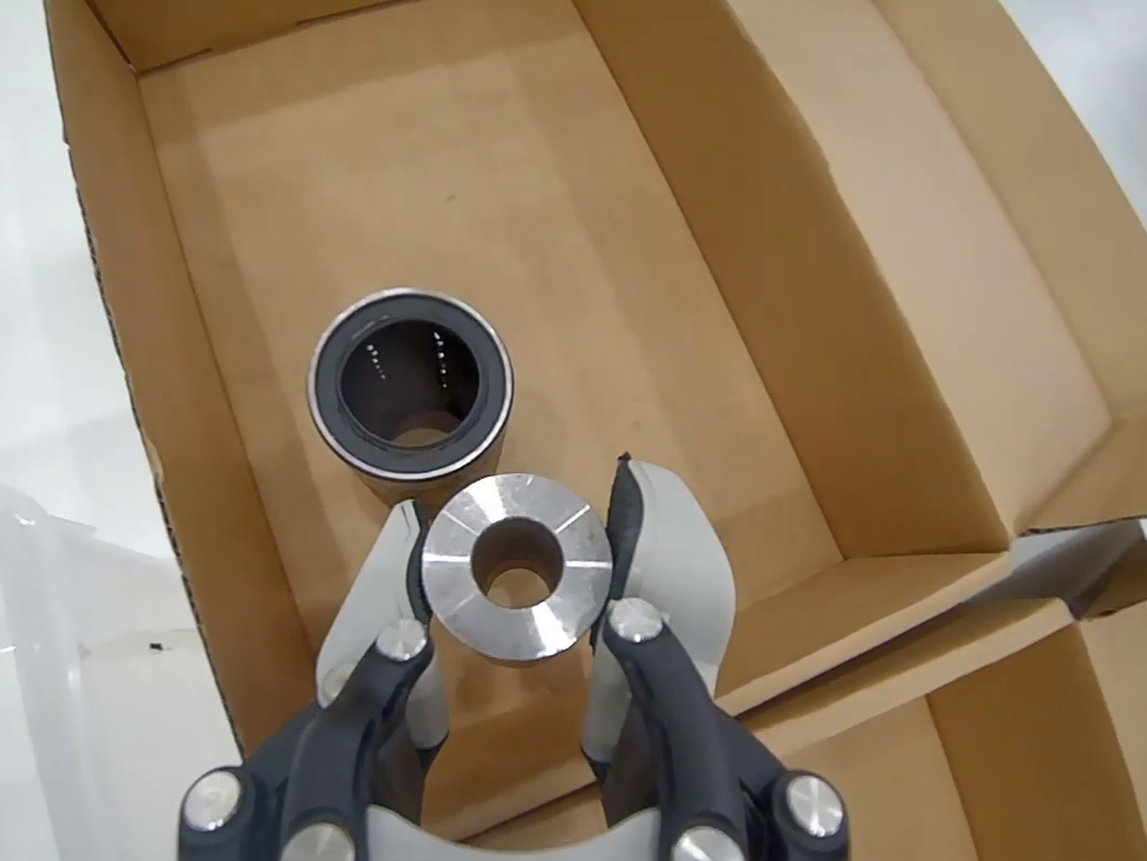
Input: 2 centimeters of clearance, enough for the dark bearing sleeve? Return a boolean.
Output: false
Input: Estimate the distance from the camera to the dark bearing sleeve. Round it.
Output: 13 centimeters
